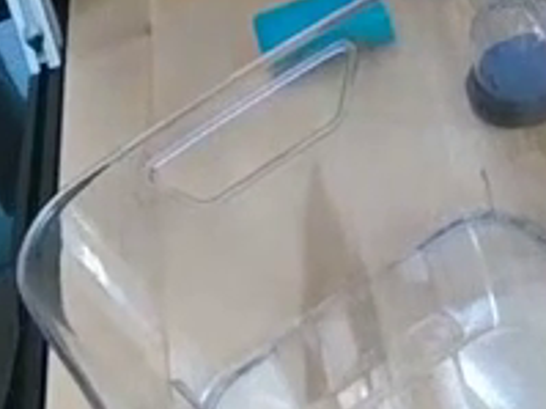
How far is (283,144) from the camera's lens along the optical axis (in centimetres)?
39.7

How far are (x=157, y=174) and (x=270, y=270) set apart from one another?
3.31 inches

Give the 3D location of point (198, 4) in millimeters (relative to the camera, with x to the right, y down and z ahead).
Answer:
(-41, -112, 486)

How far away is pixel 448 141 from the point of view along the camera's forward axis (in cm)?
36.9

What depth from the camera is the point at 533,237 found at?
0.327 meters

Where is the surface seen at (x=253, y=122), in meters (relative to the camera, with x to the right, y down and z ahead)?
(-0.009, -0.039, 0.412)

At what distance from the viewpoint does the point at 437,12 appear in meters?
0.422

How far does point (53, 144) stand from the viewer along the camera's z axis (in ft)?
1.468

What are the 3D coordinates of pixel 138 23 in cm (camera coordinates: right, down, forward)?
(-7.6, -10.2, 49.3)

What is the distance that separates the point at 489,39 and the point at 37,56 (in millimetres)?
270

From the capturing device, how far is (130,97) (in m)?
0.451

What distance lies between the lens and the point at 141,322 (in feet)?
1.166

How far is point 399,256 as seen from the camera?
1.113 feet

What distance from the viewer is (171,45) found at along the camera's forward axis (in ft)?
1.542
